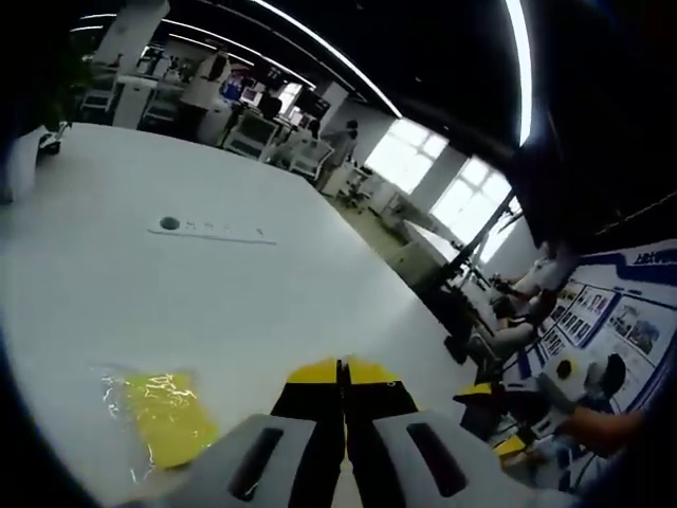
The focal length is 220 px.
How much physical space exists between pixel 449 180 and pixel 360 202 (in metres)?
2.080

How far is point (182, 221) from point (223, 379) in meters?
0.308

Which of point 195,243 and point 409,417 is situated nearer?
point 409,417

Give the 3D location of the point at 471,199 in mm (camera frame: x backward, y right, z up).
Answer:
(-4106, 2743, 1176)

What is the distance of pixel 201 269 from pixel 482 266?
181.98 inches

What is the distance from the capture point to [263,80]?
231.8 centimetres

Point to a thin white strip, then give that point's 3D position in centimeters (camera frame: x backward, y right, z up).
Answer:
[212,228], at (-39.6, -26.4, 5.4)

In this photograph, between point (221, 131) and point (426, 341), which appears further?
point (221, 131)

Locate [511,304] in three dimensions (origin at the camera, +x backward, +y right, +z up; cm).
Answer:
(-165.5, 161.6, -47.4)

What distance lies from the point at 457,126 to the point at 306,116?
2.860m

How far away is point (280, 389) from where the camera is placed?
0.237m

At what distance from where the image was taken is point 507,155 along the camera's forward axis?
299.4 centimetres

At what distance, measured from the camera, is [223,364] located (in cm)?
21.8

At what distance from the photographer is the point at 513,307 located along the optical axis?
5.291 feet

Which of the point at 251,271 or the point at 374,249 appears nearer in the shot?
the point at 251,271

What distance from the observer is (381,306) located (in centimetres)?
55.1

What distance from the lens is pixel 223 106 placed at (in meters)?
2.073

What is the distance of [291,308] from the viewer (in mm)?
369
